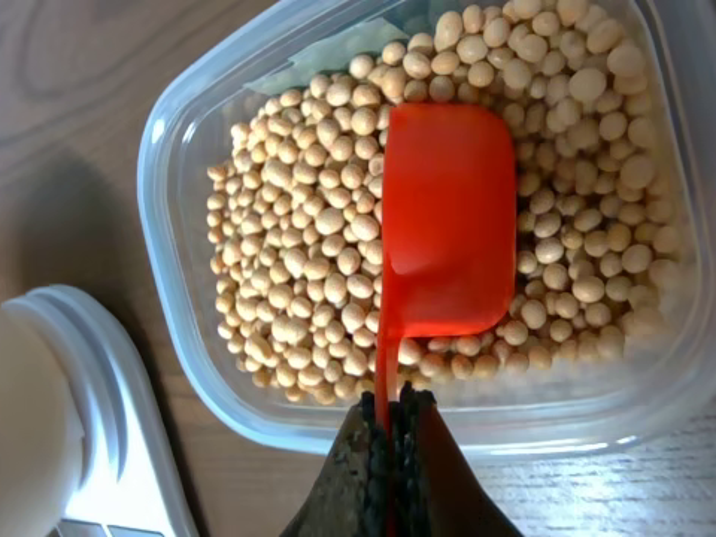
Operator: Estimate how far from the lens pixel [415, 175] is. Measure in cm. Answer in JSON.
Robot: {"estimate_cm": 11.0}
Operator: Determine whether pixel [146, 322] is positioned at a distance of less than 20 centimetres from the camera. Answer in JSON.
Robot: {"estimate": false}
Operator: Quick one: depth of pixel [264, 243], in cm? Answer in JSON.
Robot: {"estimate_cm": 15.9}
